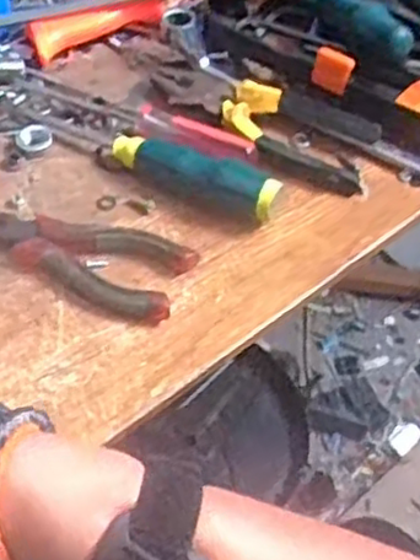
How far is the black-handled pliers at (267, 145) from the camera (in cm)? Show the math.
Edge pixels: (203, 72), (366, 194)
Physical span across the line of sight ~ 13.2 cm
Apparent span = sqrt((366 - 203)**2 + (194 - 72)**2) = 204 px
Focal length ~ 840 px
Distance from the camera = focal length * physical span / apparent span = 840 * 13.2 / 204 = 54.4 cm
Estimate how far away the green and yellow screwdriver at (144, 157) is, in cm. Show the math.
Edge pixels: (7, 105), (277, 202)
Physical span across the line of sight ~ 17.6 cm
Apparent span = sqrt((277 - 7)**2 + (202 - 105)**2) = 287 px
Distance from the camera = focal length * physical span / apparent span = 840 * 17.6 / 287 = 51.5 cm
